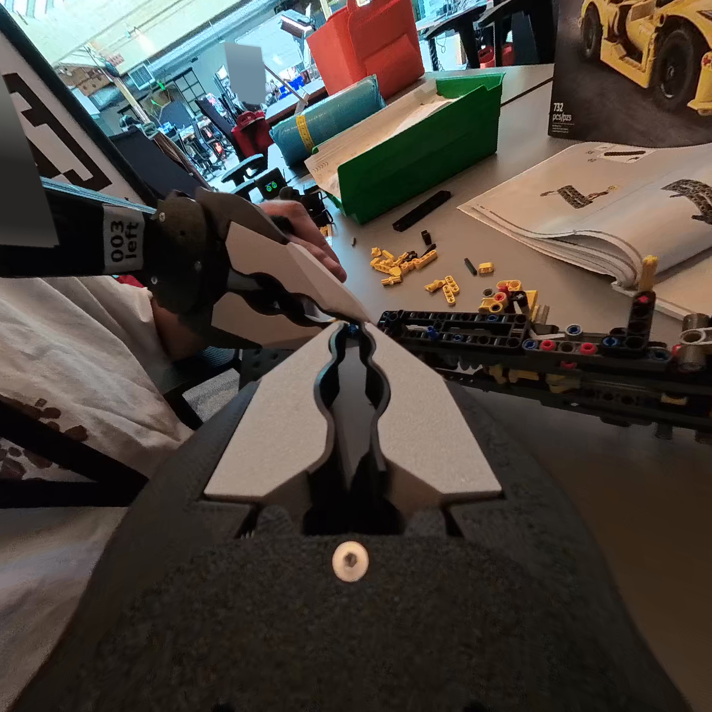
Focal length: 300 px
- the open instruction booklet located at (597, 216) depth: 0.293m
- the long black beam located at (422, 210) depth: 0.465m
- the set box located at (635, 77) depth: 0.333m
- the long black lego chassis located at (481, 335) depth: 0.178m
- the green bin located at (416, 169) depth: 0.487m
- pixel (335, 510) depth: 0.205m
